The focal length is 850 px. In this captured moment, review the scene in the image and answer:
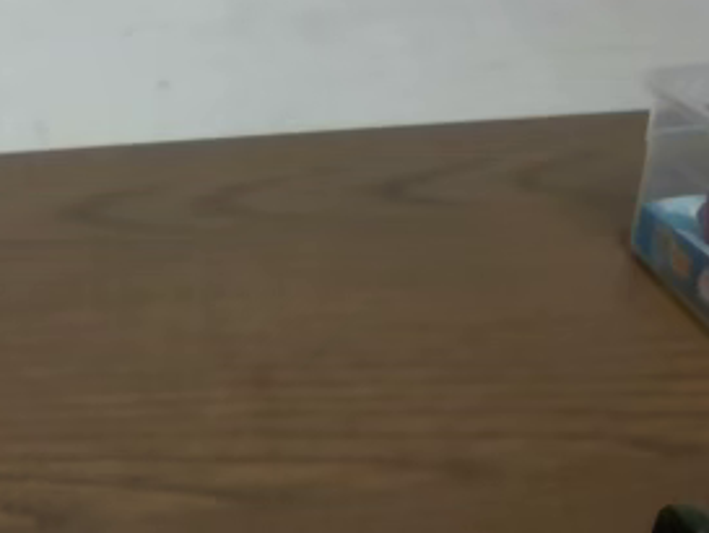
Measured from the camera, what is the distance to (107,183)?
1.798 feet

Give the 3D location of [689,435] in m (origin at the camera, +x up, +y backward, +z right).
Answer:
(-0.070, -0.377, 0.138)

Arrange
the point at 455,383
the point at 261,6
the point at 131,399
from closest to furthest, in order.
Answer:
1. the point at 131,399
2. the point at 455,383
3. the point at 261,6

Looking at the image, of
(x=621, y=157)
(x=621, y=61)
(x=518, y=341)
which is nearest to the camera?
(x=518, y=341)

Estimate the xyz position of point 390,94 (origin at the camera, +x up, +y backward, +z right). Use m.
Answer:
(0.127, -0.633, 0.025)

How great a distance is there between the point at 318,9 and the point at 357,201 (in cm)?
14.5

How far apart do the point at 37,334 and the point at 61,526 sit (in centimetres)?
12.7

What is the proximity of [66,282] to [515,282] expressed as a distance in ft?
0.80

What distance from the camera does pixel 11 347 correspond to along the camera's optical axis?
15.52 inches

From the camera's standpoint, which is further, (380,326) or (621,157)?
(621,157)

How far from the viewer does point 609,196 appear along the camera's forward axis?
22.08 inches

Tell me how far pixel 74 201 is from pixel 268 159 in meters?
0.14

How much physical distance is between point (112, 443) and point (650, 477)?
217mm

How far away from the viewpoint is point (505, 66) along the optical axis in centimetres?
64.5

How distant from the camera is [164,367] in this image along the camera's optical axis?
15.38 inches

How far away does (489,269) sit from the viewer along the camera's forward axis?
480 mm

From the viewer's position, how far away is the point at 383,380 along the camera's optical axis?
39.3cm

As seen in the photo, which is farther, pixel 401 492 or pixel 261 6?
pixel 261 6

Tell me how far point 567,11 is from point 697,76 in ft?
0.62

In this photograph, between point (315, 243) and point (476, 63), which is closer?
point (315, 243)

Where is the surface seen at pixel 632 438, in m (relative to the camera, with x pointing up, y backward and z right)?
(-0.071, -0.373, 0.114)

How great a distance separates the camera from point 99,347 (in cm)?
39.9

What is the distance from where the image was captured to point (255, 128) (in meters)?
0.62
